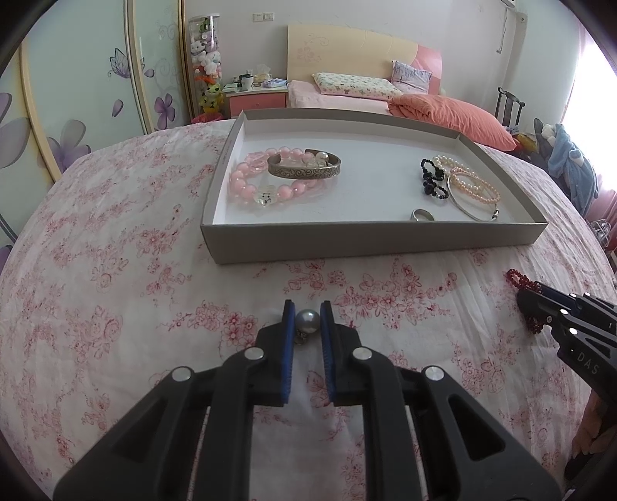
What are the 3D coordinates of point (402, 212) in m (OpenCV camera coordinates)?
(0.079, -0.033, 0.187)

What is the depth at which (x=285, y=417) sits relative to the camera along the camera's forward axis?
0.092m

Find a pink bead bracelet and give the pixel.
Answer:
(246, 185)

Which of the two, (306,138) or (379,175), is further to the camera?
(306,138)

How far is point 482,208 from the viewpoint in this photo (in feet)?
0.672

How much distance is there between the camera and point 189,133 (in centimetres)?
28.5

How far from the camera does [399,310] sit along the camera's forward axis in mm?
132

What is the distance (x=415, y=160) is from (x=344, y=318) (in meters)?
0.223

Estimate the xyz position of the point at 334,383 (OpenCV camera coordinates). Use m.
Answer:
(0.008, 0.041, 0.065)

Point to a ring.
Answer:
(423,214)

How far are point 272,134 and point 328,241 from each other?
0.629 feet

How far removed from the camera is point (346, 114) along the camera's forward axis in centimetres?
26.3

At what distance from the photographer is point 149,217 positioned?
172mm

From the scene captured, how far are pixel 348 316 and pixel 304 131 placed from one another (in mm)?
234

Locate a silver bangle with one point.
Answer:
(468, 208)

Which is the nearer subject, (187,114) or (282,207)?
(282,207)

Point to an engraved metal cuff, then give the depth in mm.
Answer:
(304,169), 181 mm

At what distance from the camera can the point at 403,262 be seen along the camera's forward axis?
15.5 cm

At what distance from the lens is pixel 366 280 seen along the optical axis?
14.5cm

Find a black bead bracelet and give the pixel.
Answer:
(431, 179)

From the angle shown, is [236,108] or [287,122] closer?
[287,122]

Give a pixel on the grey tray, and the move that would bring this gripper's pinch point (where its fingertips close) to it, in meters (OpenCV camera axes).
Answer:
(370, 240), offset (0.038, -0.041, 0.009)

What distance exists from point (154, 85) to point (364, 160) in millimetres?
1603
